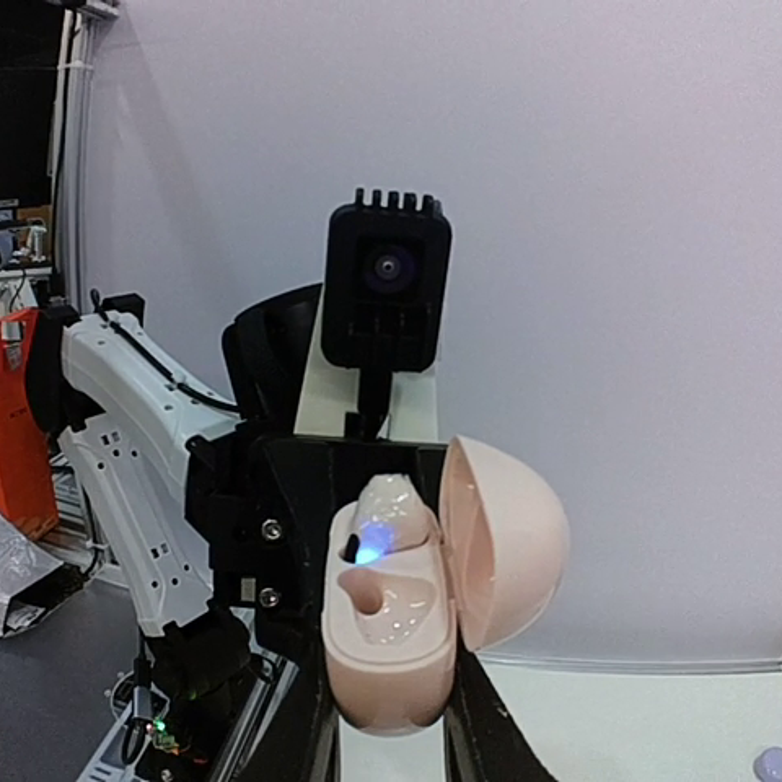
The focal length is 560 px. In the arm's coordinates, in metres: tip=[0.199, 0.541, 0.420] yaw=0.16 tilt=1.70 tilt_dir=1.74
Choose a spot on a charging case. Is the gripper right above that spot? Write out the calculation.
Charging case: pixel (484, 574)
Going straight down, the gripper lands at: (390, 675)
Gap right in the image ≈ 0.010 m
Gap up in the image ≈ -0.012 m (measured in the arm's xy plane; from this camera angle, the point appears above the landing spot)
Image right, in the arm's axes = (cos(yaw), sin(yaw)) = (cos(0.16), sin(0.16)) = (0.987, 0.159)
Image up, in the arm's axes = (-sin(yaw), cos(yaw)) = (-0.159, 0.987)
Move = gap right · image right + gap up · image up = 0.010 · (0.987, 0.159) + (-0.012) · (-0.159, 0.987) = (0.012, -0.010) m
New position = tip + move = (0.199, 0.541) + (0.012, -0.010) = (0.211, 0.531) m
Length of the move = √(0.012² + (-0.010)²) = 0.016 m
Lined up (within 0.02 m)? 0.016 < 0.02, so yes
